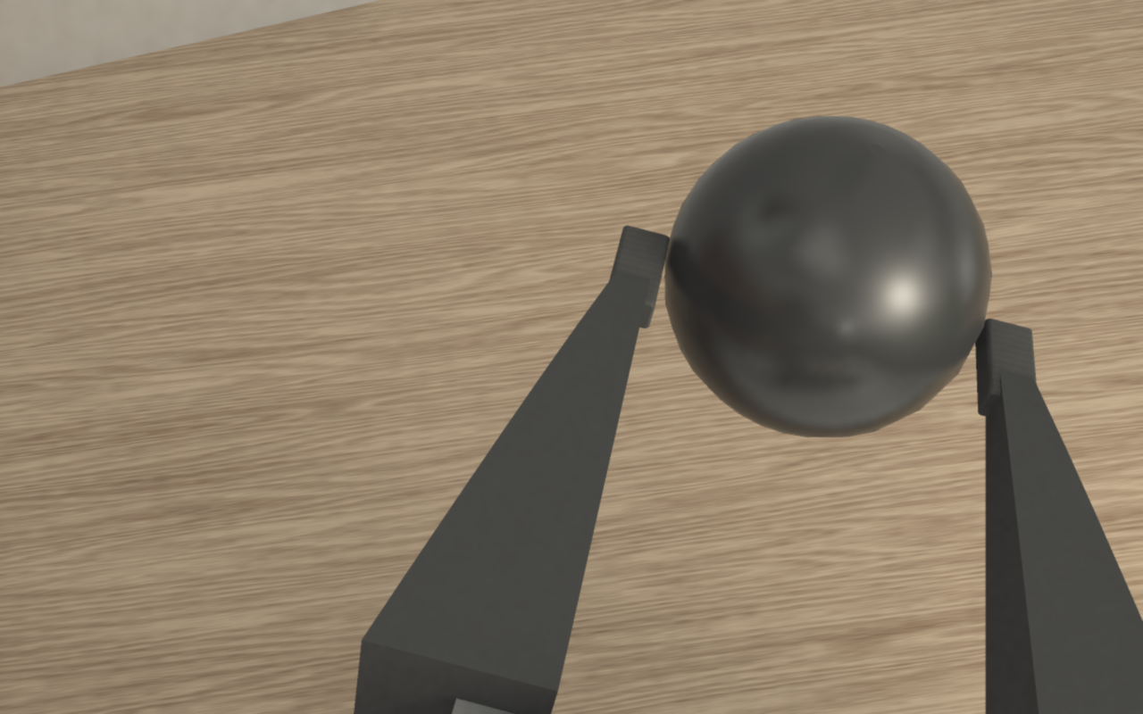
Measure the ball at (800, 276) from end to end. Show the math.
True size ≈ 6.4 cm
Opposite edges: (664, 276), (991, 276)
Size in pixels = 991 - 664 = 327 px
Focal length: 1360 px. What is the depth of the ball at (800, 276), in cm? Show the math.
Distance = focal length * true size / size in pixels = 1360 * 6.4 / 327 = 26.6 cm
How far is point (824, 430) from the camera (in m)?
0.27
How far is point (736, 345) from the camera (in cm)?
26.1
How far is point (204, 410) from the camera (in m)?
2.01
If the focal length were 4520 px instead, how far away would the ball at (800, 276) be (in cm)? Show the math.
Distance = focal length * true size / size in pixels = 4520 * 6.4 / 327 = 88.5 cm
